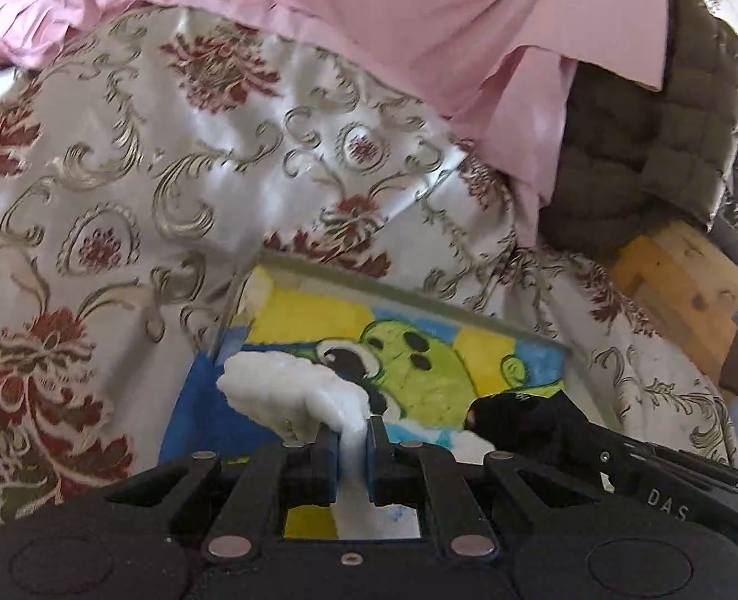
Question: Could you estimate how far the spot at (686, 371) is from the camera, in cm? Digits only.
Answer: 39.6

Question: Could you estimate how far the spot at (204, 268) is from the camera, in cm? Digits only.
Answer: 31.8

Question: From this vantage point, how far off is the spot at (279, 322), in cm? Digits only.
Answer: 31.8

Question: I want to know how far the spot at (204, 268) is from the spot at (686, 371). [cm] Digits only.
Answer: 54.7

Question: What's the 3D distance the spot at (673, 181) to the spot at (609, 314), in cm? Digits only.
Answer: 24.4

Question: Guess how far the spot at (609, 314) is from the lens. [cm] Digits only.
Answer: 46.7

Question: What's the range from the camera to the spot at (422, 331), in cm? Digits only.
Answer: 37.7

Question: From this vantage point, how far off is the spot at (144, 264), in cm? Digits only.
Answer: 28.4

